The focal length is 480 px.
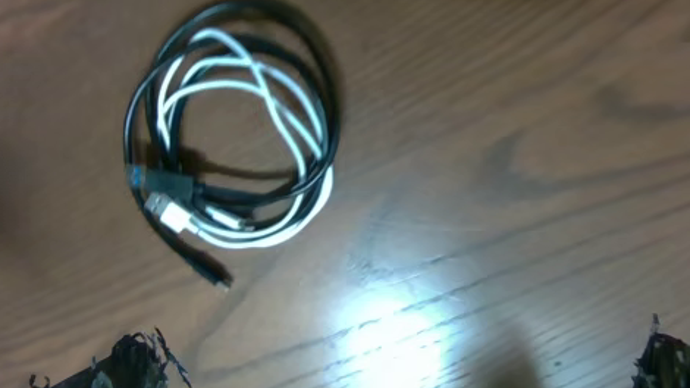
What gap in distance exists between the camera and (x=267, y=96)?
0.266m

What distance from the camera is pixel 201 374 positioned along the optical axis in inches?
12.53

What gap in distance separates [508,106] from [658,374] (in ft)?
0.669

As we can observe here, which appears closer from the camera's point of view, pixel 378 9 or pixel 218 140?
pixel 378 9

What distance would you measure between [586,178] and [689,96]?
7.0 centimetres

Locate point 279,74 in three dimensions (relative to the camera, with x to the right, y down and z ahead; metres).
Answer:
(-0.035, -0.066, 0.271)

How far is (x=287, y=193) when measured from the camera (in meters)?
0.275

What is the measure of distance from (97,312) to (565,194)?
0.996ft

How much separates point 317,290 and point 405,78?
0.451ft

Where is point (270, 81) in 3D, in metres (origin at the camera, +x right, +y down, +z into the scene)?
(-0.042, -0.064, 0.282)

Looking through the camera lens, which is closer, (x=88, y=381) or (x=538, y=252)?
(x=88, y=381)

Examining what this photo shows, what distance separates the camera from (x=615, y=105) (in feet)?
0.831

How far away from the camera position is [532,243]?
0.272m

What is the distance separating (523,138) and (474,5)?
7.8cm

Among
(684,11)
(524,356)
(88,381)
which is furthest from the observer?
(524,356)

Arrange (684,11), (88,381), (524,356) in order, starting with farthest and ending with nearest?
(524,356) → (684,11) → (88,381)

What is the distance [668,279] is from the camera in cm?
26.3

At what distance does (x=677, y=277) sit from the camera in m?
0.262

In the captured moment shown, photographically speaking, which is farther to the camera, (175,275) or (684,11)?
(175,275)

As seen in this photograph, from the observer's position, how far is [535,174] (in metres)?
0.266

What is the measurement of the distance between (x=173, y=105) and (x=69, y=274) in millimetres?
133

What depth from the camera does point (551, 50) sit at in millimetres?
254

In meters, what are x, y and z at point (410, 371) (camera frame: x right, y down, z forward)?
(0.042, 0.113, 0.296)
